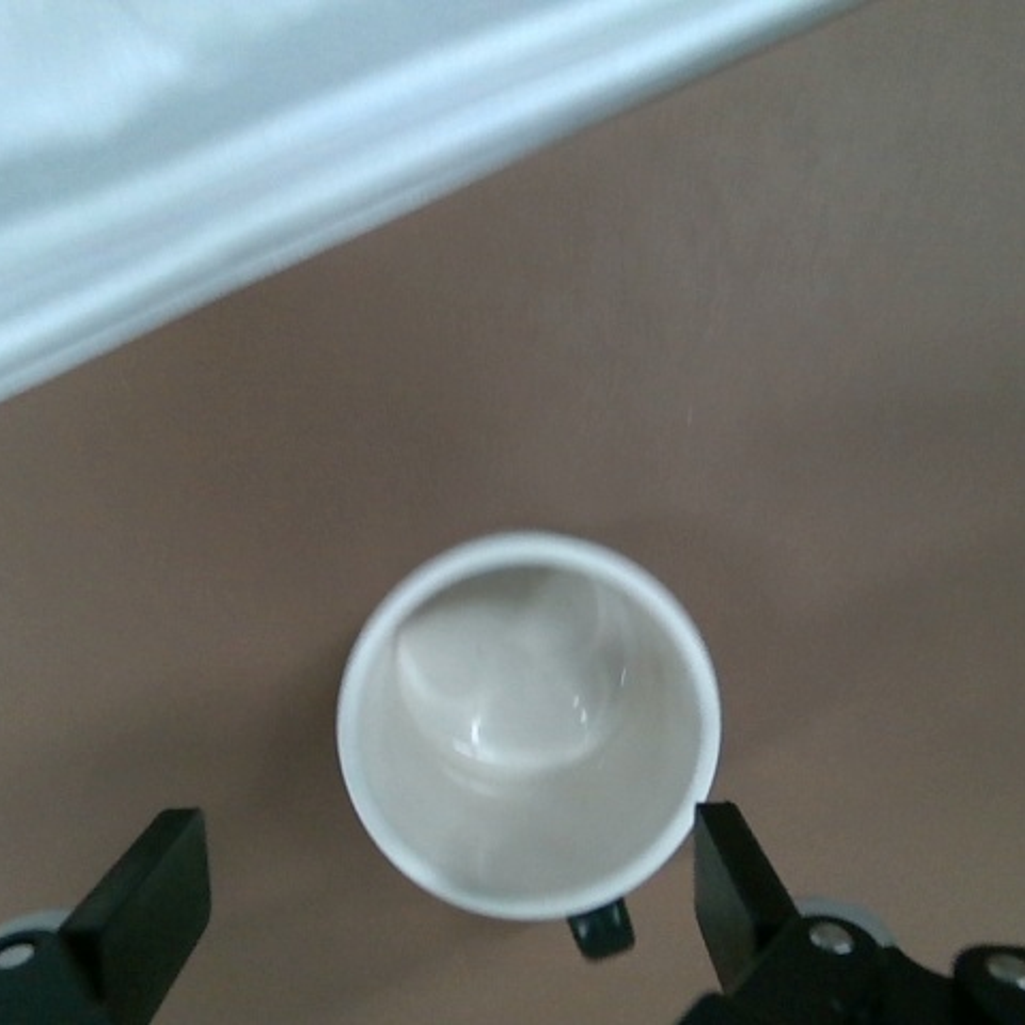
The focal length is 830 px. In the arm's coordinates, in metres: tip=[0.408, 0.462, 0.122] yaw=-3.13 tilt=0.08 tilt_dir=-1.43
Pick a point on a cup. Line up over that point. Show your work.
Cup: pixel (530, 724)
Spot straight below the gripper: (477, 676)
Error right in the image ~ 0.018 m
Error up in the image ~ -0.017 m
Image right, in the arm's axes = (cos(yaw), sin(yaw)) = (cos(-3.13), sin(-3.13)) = (-1.000, -0.012)
Image up, in the arm's axes = (-sin(yaw), cos(yaw)) = (0.012, -1.000)
Move = error right * image right + error up * image up = 0.018 * (-1.000, -0.012) + (-0.017) * (0.012, -1.000) = (-0.018, 0.017) m
Target = tip + move = (0.408, 0.462) + (-0.018, 0.017) = (0.390, 0.479) m
Length of the move = sqrt((-0.018)**2 + 0.017**2) = 0.025 m
Lined up to begin with (within 0.02 m)? 0.025 >= 0.02, so no
